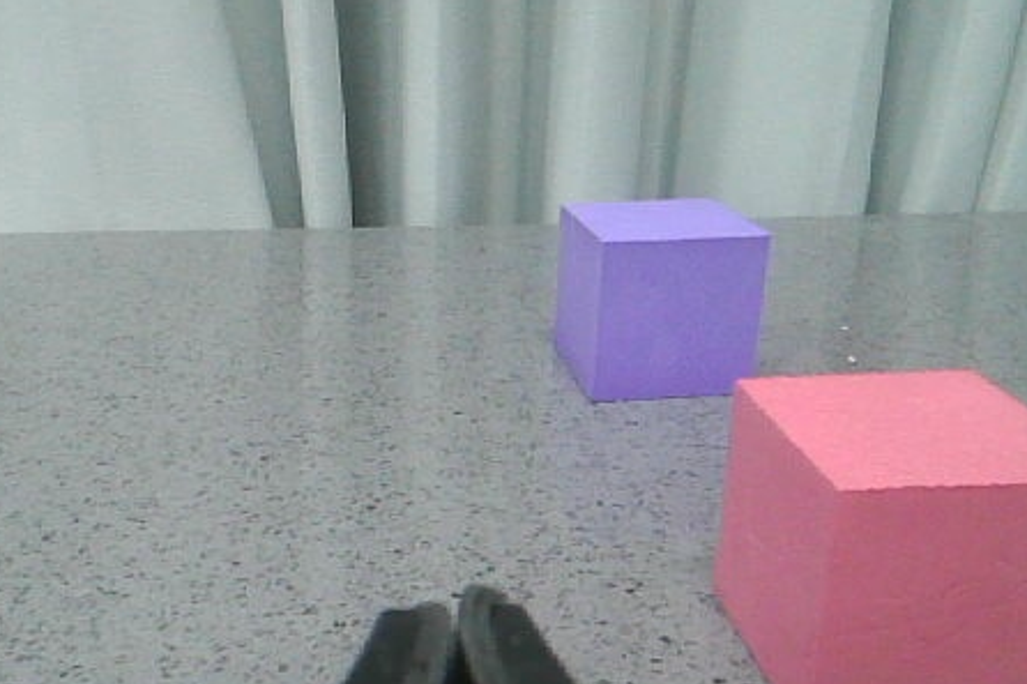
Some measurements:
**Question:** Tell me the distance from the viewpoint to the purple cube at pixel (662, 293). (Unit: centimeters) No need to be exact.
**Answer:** Estimated at 39 cm.

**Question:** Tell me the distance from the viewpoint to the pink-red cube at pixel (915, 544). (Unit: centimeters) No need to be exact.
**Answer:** Estimated at 22 cm.

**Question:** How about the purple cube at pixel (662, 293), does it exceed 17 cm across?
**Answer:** No.

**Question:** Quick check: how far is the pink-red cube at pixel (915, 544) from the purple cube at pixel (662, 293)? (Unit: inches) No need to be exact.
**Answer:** Just about 7 in.

